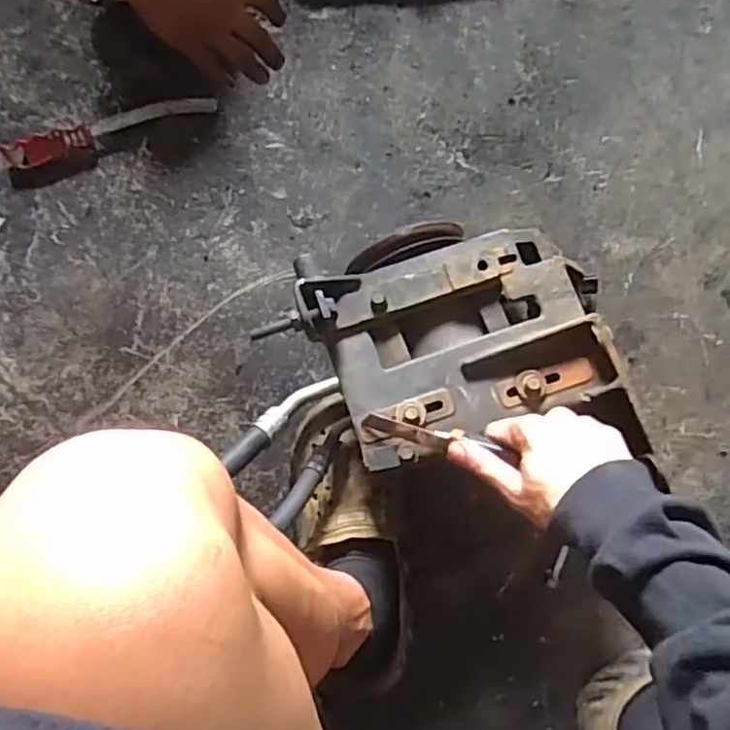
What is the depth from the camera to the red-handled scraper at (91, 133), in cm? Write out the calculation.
Opposite edges: (1, 160), (216, 100)
True size across the view ≈ 24.3 cm
Size in the image = √((216 − 1)² + (160 − 100)²) = 223 px
Focal length ≈ 660 px
Depth = focal length × true size / size in the image = 660 × 24.3 / 223 = 71.9 cm
